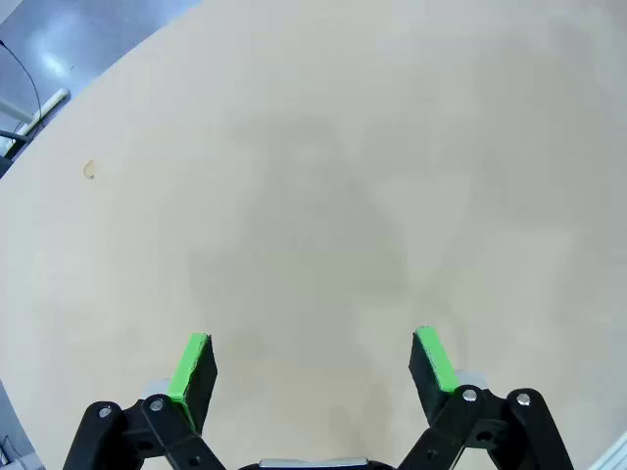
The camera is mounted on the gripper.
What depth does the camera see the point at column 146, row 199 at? It's about 279 millimetres away.
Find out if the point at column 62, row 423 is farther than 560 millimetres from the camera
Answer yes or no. No
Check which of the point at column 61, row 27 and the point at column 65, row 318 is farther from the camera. That would be the point at column 61, row 27.
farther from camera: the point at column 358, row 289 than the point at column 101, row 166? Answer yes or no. No
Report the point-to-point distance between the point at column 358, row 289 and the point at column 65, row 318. Best guess: 272 millimetres.
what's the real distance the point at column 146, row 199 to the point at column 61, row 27 ~2258 millimetres
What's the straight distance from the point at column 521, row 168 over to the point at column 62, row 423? Approximately 491 millimetres.
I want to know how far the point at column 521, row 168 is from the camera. It's 247 millimetres away.
